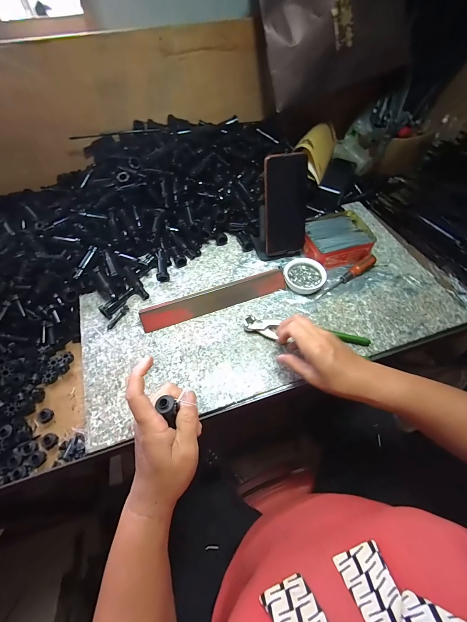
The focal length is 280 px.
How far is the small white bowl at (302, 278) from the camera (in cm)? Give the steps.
Opposite edges: (283, 276), (327, 276)
Real size ≈ 8.0 cm
Apparent size = 327 - 283 = 44 px
Depth = focal length × real size / apparent size = 280 × 8.0 / 44 = 50.9 cm
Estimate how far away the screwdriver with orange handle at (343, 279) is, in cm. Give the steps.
Opposite edges: (314, 299), (376, 259)
Real size ≈ 13.7 cm
Apparent size = √((376 - 314)² + (299 - 259)²) = 74 px
Depth = focal length × real size / apparent size = 280 × 13.7 / 74 = 51.8 cm
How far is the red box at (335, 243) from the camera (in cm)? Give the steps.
Opposite edges: (304, 240), (376, 240)
Real size ≈ 14.2 cm
Apparent size = 376 - 304 = 72 px
Depth = focal length × real size / apparent size = 280 × 14.2 / 72 = 55.2 cm
